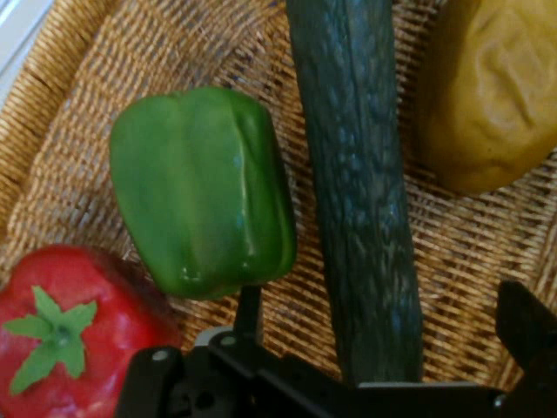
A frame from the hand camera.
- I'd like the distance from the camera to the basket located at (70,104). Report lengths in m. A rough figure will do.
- 0.23 metres
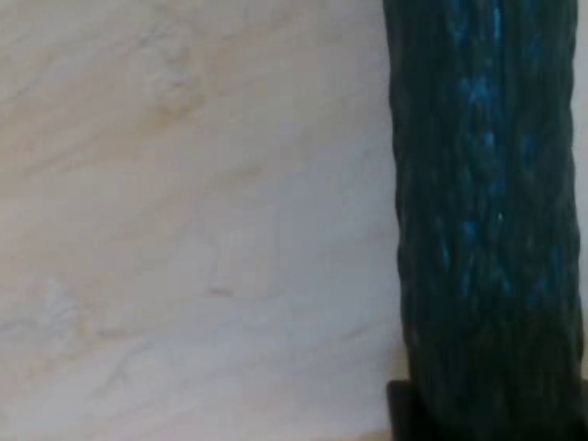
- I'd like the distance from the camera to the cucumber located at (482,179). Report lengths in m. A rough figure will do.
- 0.15 metres
